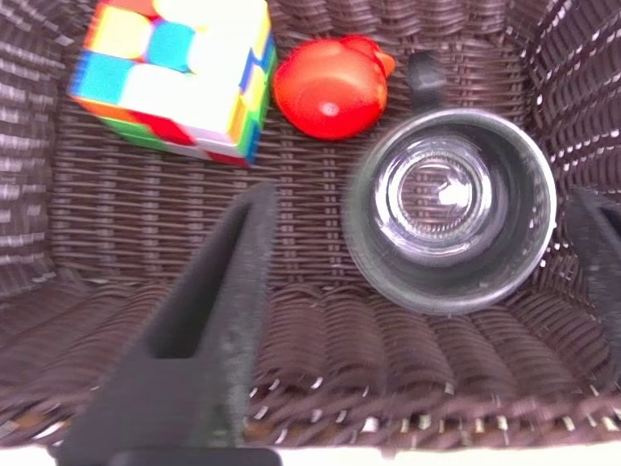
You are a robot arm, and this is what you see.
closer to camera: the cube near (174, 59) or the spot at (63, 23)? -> the cube near (174, 59)
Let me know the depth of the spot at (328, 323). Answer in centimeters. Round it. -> roughly 21 cm
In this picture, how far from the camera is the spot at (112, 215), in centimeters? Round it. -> roughly 26 cm
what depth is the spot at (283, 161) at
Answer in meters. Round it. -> roughly 0.25 m
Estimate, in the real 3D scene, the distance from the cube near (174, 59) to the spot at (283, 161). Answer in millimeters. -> roughly 73 mm
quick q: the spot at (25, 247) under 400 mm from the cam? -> yes
